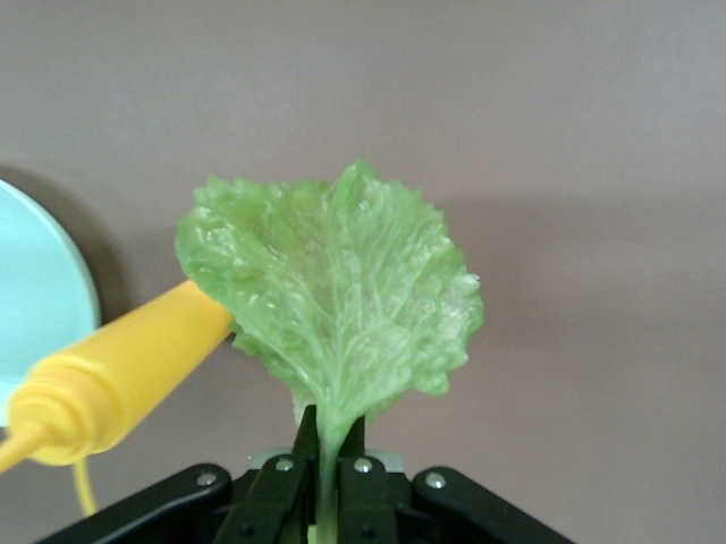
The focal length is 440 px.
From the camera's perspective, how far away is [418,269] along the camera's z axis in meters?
0.153

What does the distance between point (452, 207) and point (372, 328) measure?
5.90 inches

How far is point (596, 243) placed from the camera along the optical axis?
27.5cm

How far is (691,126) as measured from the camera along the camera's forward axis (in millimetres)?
251

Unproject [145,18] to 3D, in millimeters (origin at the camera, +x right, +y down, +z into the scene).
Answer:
(-136, -157, 268)

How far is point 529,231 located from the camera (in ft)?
0.911

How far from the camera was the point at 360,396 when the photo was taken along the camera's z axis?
15.2cm

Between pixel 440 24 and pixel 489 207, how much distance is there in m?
0.111

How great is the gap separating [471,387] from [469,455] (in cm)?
5.8

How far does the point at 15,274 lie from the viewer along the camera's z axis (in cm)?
32.4

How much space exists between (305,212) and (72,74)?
24.1 centimetres

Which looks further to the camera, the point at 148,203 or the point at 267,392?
the point at 267,392

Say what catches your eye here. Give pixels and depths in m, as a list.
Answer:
- lettuce leaf [336,296]: 0.150 m

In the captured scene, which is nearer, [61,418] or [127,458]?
[61,418]

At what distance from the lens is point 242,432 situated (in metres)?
0.345

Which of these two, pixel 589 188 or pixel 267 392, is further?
pixel 267 392

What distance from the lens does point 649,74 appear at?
0.246 m

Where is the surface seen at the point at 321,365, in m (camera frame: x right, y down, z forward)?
(-0.015, 0.032, 0.151)
